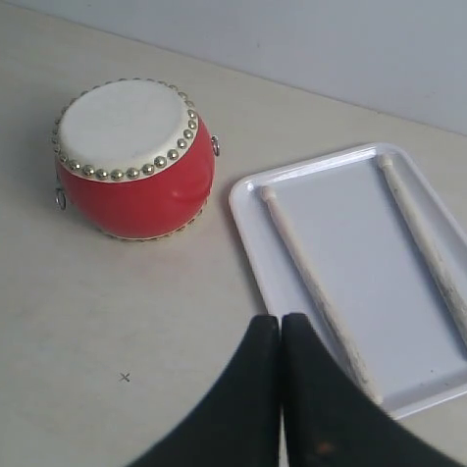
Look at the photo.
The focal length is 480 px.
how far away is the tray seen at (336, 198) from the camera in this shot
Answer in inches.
19.1 inches.

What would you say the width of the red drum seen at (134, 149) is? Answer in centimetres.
13.0 centimetres.

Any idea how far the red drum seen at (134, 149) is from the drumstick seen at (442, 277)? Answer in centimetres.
28.1 centimetres.

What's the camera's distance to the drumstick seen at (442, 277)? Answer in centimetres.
42.3 centimetres.

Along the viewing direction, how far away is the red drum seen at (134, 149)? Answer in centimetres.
38.4 centimetres.

